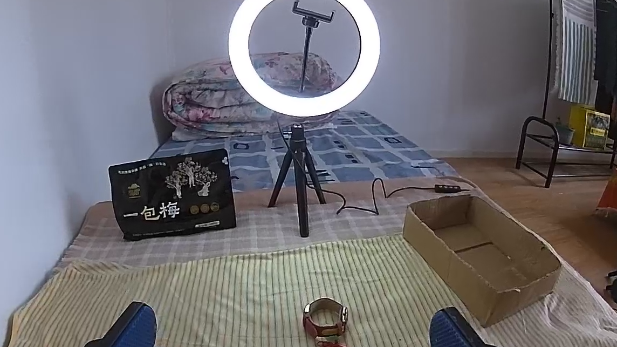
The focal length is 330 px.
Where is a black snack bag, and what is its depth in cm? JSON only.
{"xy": [173, 196], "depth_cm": 59.6}
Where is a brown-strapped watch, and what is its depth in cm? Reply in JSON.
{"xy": [325, 318], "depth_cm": 41.7}
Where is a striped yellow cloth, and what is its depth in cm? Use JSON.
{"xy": [192, 320], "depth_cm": 41.4}
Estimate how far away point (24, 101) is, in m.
0.42
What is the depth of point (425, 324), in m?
0.39
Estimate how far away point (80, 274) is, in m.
0.48
